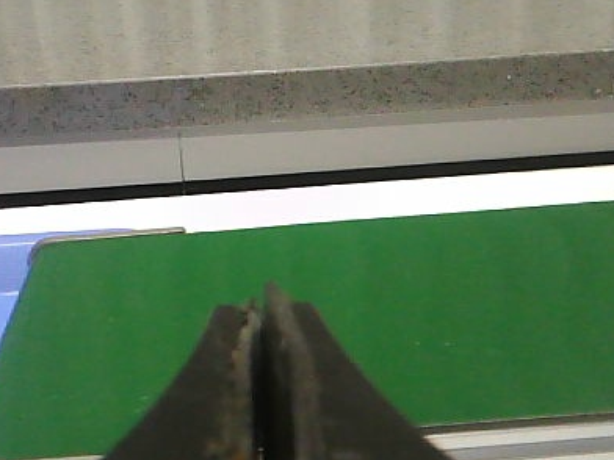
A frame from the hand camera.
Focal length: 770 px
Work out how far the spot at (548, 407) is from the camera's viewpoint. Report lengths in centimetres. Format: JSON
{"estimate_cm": 28.1}
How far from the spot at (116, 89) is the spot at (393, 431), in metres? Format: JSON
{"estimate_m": 0.497}
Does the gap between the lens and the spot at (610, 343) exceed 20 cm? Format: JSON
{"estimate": true}
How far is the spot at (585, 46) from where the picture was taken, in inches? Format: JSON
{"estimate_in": 22.5}
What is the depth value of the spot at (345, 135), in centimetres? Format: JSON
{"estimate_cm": 59.0}
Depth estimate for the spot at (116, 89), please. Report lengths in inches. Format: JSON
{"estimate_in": 21.3}
